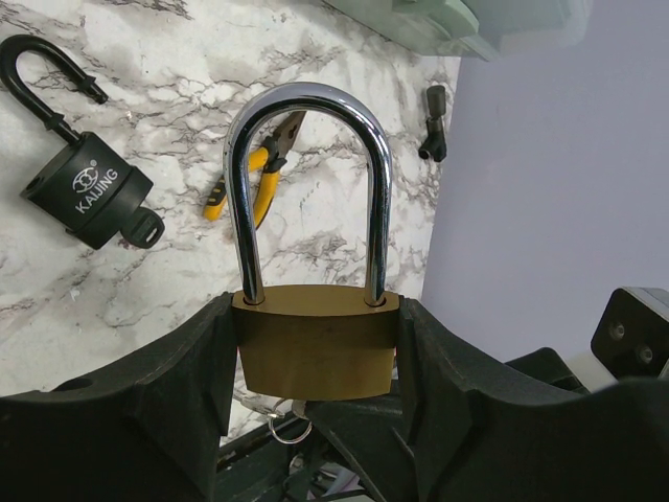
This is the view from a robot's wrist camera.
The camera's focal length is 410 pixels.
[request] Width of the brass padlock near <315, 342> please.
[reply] 45 millimeters
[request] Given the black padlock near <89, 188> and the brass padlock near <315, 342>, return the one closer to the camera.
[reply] the brass padlock
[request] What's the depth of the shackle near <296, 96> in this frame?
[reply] 99 millimeters
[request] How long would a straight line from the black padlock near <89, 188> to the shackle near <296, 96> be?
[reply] 194 millimeters
